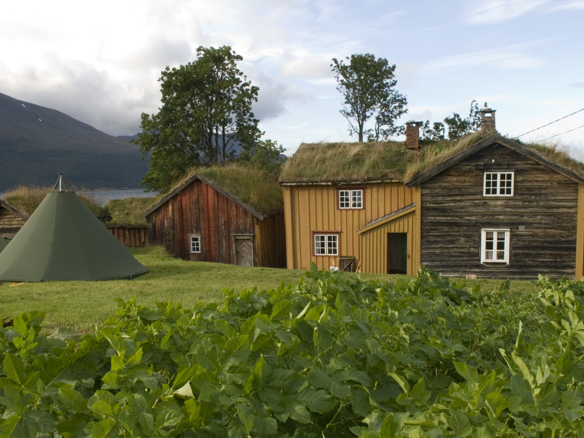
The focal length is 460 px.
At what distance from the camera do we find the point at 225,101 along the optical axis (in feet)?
137

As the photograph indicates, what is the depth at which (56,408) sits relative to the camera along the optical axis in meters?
1.26

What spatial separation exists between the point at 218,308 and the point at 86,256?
1294cm

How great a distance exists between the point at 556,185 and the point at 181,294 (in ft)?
49.4

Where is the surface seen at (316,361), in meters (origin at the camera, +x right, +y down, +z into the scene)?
(0.07, 0.43, 1.41)

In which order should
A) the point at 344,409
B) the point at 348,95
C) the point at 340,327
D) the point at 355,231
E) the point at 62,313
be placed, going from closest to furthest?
the point at 344,409
the point at 340,327
the point at 62,313
the point at 355,231
the point at 348,95

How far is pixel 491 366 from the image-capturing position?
193cm

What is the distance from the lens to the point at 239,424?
3.43 feet

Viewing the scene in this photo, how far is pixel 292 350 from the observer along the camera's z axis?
144 centimetres

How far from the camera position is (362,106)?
41.4 meters

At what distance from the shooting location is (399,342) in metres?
1.64

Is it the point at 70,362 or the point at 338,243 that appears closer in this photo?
the point at 70,362

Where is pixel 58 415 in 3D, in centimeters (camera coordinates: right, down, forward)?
(-65, 54, 125)

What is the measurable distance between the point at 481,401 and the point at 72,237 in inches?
603

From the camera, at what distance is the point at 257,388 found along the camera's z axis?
118 centimetres

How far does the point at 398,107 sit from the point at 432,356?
42.2 meters

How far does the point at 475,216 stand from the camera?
18.9 m

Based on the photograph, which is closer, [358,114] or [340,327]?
[340,327]

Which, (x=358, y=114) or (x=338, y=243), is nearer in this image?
(x=338, y=243)

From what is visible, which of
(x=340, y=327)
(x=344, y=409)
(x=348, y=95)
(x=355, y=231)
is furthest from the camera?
(x=348, y=95)

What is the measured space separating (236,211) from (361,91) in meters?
23.1

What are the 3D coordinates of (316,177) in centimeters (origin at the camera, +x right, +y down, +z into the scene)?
(111, -195, 2181)

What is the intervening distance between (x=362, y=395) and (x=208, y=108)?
4183cm
